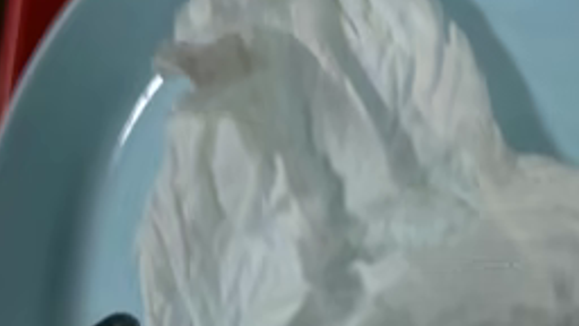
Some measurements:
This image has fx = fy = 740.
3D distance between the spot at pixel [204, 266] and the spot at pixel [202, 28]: 4.4 cm
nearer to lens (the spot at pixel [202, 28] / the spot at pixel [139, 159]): the spot at pixel [202, 28]
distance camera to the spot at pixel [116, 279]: 16.5 cm
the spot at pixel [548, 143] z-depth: 13.0 cm
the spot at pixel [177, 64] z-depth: 13.7 cm
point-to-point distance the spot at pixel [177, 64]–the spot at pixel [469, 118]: 5.4 cm
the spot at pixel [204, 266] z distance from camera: 14.0 cm
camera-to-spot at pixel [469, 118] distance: 13.0 cm
